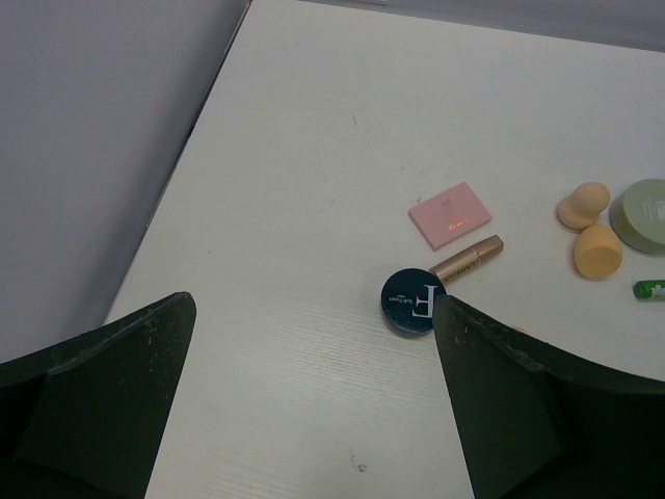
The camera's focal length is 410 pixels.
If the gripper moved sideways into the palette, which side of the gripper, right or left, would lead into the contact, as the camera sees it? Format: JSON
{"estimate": "right"}
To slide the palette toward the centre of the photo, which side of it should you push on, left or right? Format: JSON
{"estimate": "right"}
